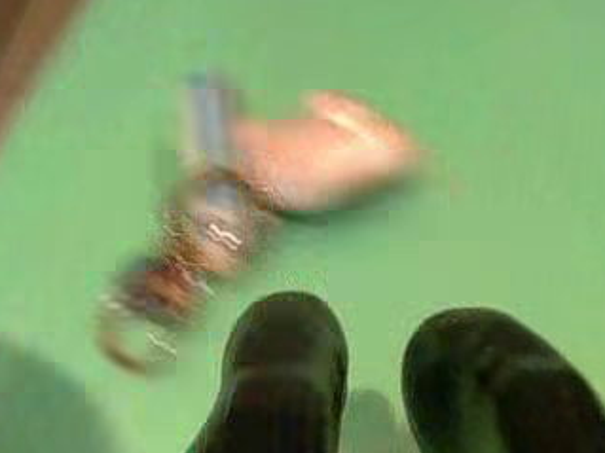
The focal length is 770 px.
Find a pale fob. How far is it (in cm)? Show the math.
Location: (313, 163)
Edge pixels: (248, 179), (393, 123)
Apparent span = √((393 - 248)² + (179 - 123)²) = 155 px
Physical span ≈ 3.9 cm
Depth = focal length × physical span / apparent span = 770 × 3.9 / 155 = 19.4 cm
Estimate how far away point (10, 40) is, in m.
0.973
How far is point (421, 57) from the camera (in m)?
0.238
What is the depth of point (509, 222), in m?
0.197
